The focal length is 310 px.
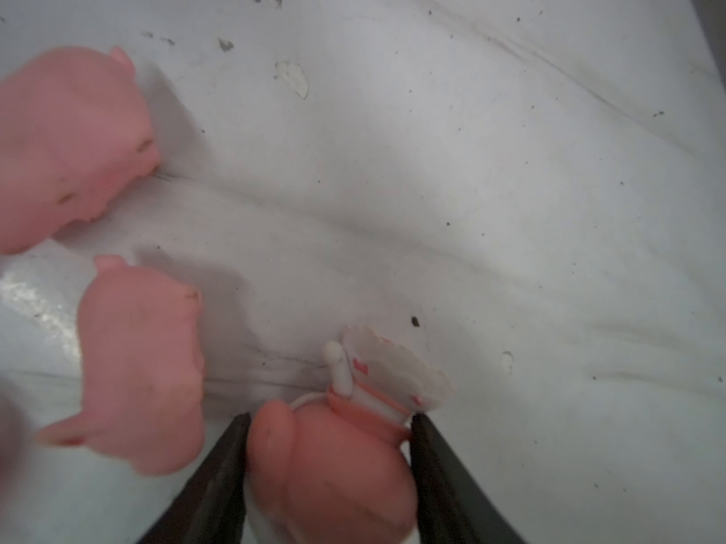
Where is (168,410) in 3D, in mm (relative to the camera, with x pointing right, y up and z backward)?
(-43, -28, -63)

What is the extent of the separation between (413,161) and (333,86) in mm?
39

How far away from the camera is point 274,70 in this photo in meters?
0.10

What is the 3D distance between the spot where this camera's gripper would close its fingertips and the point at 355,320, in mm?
35

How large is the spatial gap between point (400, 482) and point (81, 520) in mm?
88

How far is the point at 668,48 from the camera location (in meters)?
0.19

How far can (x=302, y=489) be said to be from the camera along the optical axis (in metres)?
0.07

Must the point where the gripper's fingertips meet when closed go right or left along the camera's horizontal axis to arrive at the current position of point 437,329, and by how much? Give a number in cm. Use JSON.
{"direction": "right", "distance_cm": 4.1}

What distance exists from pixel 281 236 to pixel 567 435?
0.16 meters

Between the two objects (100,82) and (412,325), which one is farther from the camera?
(412,325)

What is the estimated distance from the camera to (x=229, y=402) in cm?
9.5

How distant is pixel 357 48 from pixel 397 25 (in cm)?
2.0

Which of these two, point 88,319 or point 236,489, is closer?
point 88,319

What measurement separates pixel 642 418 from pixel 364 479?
18.6 centimetres

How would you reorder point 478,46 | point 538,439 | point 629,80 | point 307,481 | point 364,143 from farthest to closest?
point 629,80
point 538,439
point 478,46
point 364,143
point 307,481

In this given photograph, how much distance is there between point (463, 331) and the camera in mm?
133

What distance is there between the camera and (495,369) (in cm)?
14.1

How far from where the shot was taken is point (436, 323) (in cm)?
12.7

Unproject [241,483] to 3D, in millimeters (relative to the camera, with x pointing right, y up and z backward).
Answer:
(-34, -55, -84)

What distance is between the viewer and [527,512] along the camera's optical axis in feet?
0.50

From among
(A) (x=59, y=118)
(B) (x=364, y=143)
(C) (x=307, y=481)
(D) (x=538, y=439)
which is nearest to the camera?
(A) (x=59, y=118)

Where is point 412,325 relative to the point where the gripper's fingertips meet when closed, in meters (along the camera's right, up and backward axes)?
(0.031, 0.027, -0.026)

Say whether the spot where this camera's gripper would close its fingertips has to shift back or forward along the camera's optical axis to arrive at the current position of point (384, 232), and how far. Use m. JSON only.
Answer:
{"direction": "forward", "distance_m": 0.019}

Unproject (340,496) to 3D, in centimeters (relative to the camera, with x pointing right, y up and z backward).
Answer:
(-0.6, -4.9, -7.3)

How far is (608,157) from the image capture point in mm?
169

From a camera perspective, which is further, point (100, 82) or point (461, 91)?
point (461, 91)

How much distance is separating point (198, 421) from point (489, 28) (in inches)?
6.84
